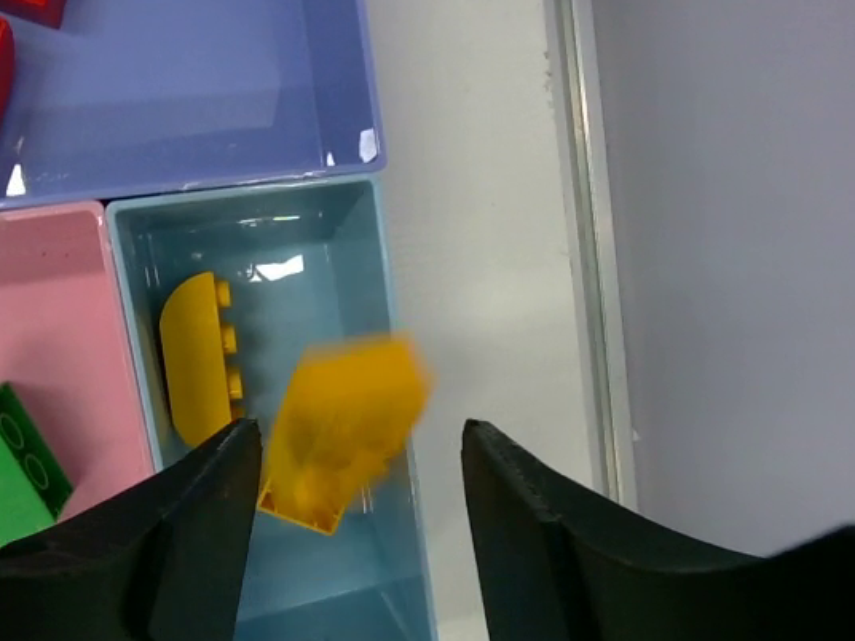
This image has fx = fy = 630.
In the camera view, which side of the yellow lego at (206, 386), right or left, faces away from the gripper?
Left
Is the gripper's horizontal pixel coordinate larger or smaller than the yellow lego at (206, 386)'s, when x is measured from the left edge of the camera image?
Larger
